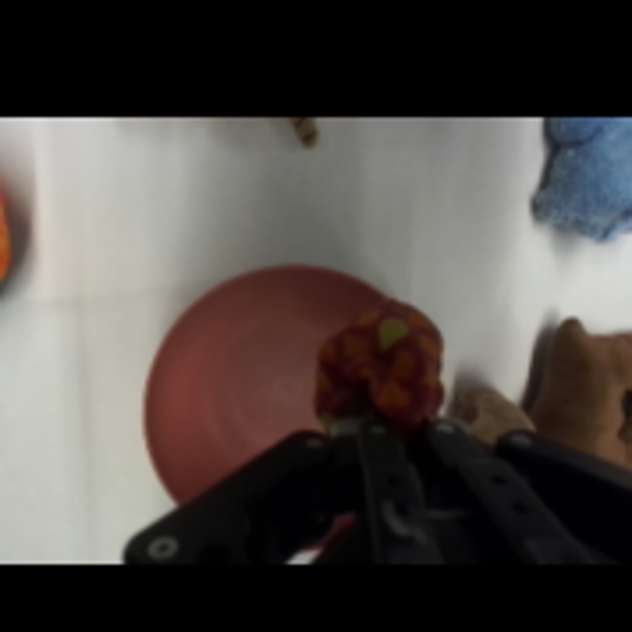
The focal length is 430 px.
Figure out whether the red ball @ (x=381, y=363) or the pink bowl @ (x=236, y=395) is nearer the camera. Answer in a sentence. Weighing the pink bowl @ (x=236, y=395) against the red ball @ (x=381, y=363) for camera distance, the nearer is the red ball.
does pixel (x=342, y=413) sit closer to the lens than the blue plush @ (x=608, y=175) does yes
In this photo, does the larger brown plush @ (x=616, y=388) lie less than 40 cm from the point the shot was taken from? yes
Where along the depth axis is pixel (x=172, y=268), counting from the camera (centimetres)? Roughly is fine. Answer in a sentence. In this image, the depth of pixel (x=172, y=268) is roughly 30 cm.
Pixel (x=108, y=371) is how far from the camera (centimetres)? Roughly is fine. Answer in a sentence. Looking through the camera, pixel (x=108, y=371) is about 29 cm away.
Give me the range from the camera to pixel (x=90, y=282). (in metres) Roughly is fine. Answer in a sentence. From where the picture was taken, pixel (x=90, y=282) is about 0.29 m away.
